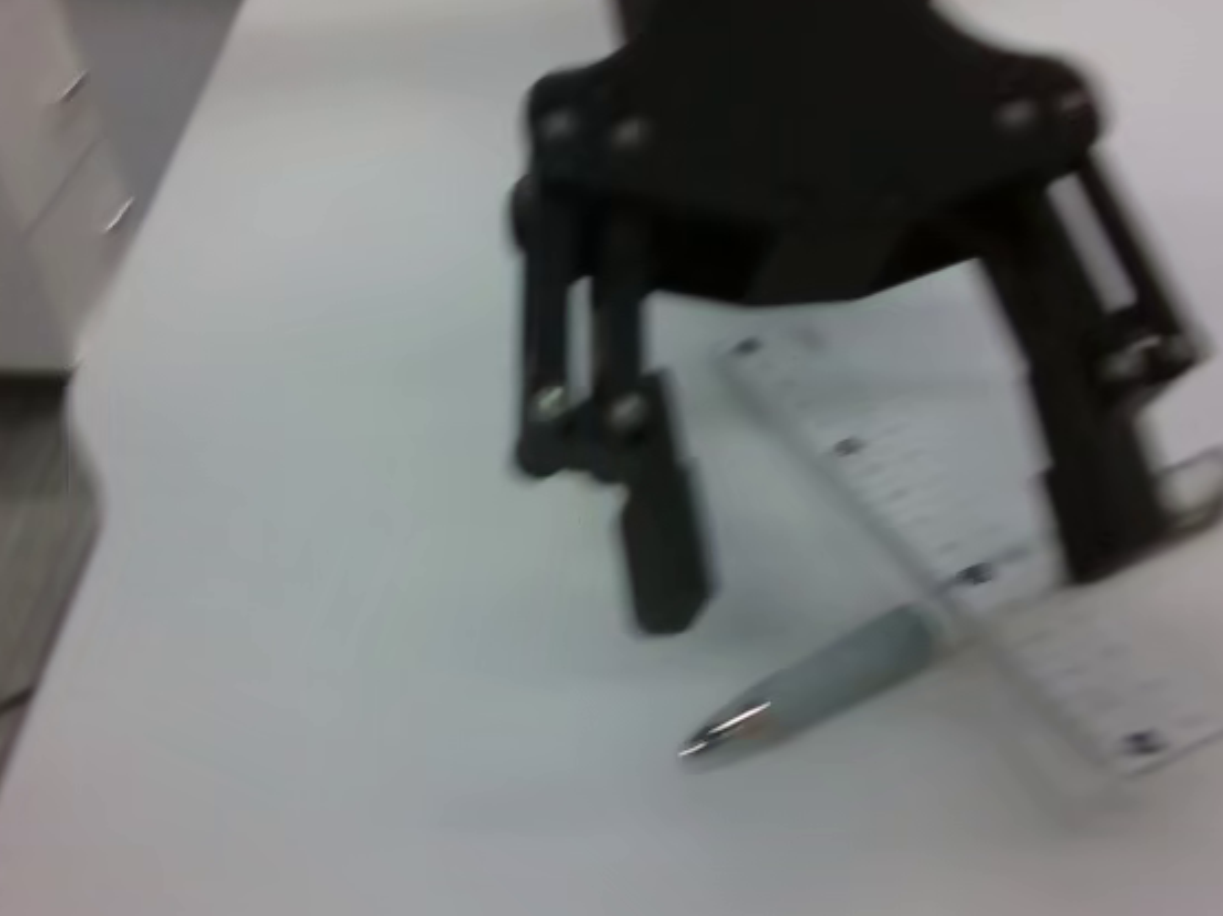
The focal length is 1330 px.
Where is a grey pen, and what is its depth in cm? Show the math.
Position in the image: (879, 656)
Edges: (680, 754), (937, 626)
Size in pixels = √((937 - 680)² + (754 - 626)²) = 287 px
Physical size ≈ 5.8 cm
Depth = focal length × physical size / size in pixels = 1330 × 5.8 / 287 = 26.9 cm
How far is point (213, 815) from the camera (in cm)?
26.0
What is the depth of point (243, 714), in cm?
27.6
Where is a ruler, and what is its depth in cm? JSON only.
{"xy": [937, 460], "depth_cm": 30.8}
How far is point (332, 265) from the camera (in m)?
0.39
